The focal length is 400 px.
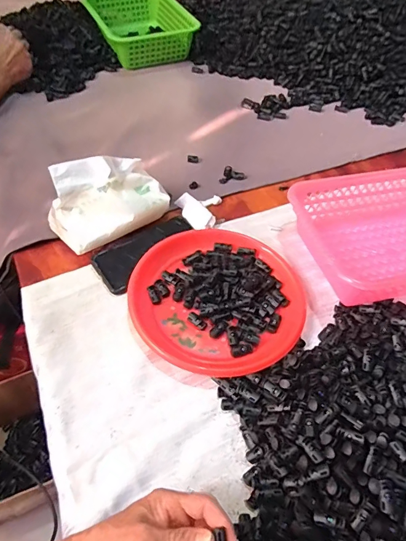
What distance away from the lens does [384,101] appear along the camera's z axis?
0.865 m

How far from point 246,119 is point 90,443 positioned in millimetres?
672

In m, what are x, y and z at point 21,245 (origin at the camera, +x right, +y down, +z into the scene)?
(-0.265, -0.036, 0.579)

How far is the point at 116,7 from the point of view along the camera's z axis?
1.043m

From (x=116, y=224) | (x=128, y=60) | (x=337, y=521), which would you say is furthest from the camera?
(x=128, y=60)

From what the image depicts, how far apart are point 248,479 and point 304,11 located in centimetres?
100.4

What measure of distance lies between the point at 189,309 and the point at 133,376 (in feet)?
0.368

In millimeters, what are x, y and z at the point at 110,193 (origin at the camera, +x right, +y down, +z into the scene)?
(-131, -108, 566)

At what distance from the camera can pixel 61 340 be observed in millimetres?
497

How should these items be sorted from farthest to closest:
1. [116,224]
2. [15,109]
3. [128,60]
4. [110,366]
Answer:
[128,60]
[15,109]
[116,224]
[110,366]

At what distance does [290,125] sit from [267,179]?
0.176 meters

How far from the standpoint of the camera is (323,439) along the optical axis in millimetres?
383

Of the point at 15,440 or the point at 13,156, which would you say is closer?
the point at 13,156

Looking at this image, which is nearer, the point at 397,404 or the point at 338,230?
the point at 397,404

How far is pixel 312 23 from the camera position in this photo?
936 millimetres

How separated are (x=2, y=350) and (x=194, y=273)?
421mm

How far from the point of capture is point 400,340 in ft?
1.587

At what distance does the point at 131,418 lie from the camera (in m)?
0.441

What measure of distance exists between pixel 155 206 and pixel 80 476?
1.238 ft

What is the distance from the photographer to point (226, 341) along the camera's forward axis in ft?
1.638

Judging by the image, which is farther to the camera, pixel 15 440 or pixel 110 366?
pixel 15 440

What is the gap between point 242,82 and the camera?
0.911 m

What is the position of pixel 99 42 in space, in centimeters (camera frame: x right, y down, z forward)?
(-23.6, -51.8, 93.3)
